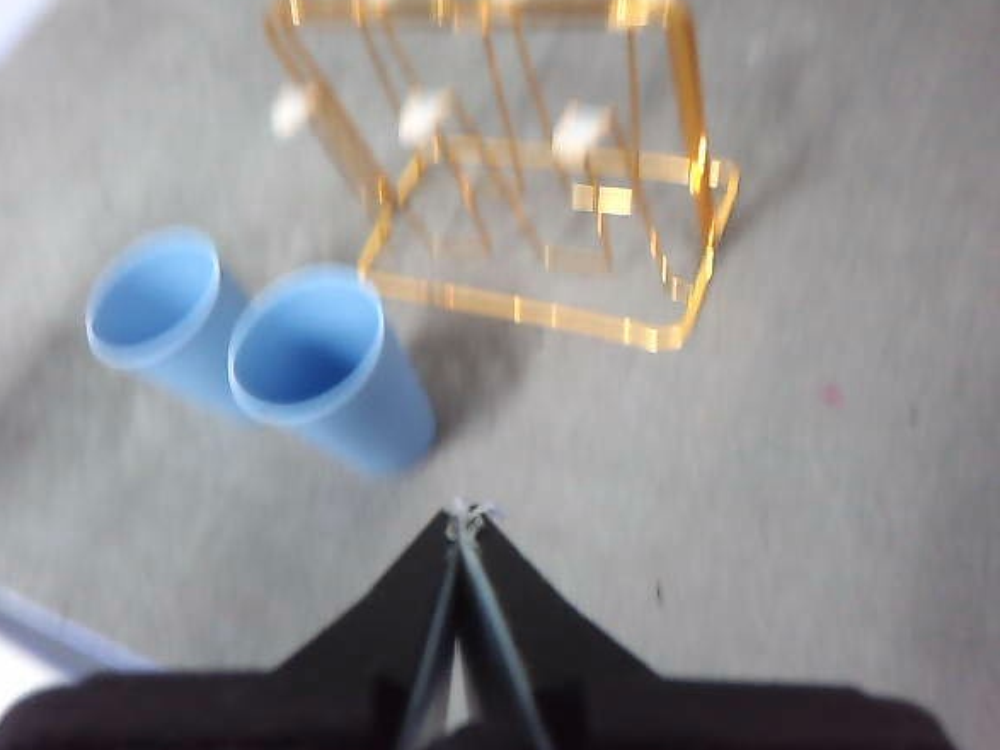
Input: Relative to my fingertips, how far to the side is the cups seen at (164, 316)? Measure in inches. Tell me briefly.
Output: Roughly 7.3 in to the left for the cups seen at (164, 316).
Input: So how far away from us is the cups seen at (164, 316) in this picture? Measure in inches. Tell me briefly.
Output: Looks like 18.5 in.
